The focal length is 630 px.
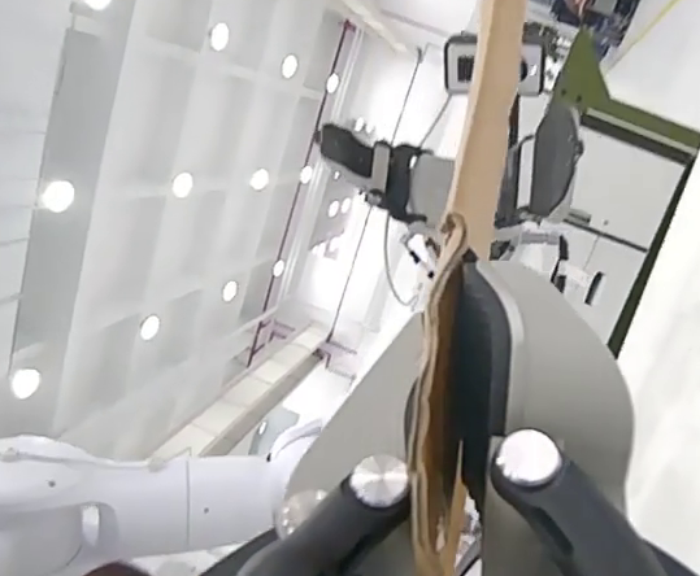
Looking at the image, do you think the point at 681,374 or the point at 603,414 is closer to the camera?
the point at 603,414

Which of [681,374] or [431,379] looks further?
[681,374]

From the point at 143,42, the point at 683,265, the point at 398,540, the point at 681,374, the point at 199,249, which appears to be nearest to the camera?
the point at 398,540

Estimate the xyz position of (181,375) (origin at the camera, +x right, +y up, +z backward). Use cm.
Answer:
(-175.9, -92.4, -685.5)

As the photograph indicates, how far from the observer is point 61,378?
537.4cm

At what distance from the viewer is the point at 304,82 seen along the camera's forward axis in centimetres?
723.3

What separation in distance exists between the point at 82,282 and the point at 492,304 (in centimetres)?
572.8

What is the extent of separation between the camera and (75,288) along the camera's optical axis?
5299 mm

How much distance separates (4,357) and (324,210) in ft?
11.75

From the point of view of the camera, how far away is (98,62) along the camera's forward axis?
5.13 meters

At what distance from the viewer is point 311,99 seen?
24.362ft

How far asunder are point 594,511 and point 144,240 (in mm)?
6108

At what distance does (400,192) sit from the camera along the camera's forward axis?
364 millimetres

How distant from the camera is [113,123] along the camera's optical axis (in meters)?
5.25

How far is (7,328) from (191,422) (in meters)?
2.35

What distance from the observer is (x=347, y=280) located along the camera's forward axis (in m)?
7.32

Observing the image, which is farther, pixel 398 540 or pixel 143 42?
pixel 143 42

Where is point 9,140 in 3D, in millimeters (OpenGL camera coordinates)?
(-2346, 1016, -4756)

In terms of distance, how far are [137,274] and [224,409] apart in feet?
6.17

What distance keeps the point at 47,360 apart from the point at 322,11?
15.022 ft

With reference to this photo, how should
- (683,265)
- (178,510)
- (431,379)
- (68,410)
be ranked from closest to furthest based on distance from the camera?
(431,379)
(683,265)
(178,510)
(68,410)

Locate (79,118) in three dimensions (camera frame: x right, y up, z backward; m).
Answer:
(-2.073, 1.301, -5.230)

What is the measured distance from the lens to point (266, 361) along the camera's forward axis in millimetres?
7534
